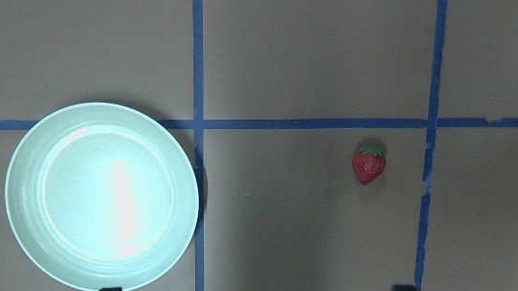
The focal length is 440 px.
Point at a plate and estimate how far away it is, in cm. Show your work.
Pixel: (101, 195)
Endpoints: (6, 199), (197, 193)
Apparent span = √((197 − 6)² + (199 − 193)²) = 191 px
True span ≈ 19.7 cm
Depth = focal length × true span ÷ apparent span = 440 × 19.7 ÷ 191 = 45.4 cm
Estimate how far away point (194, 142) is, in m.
0.459
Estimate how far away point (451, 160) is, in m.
0.457
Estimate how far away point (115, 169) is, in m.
0.461
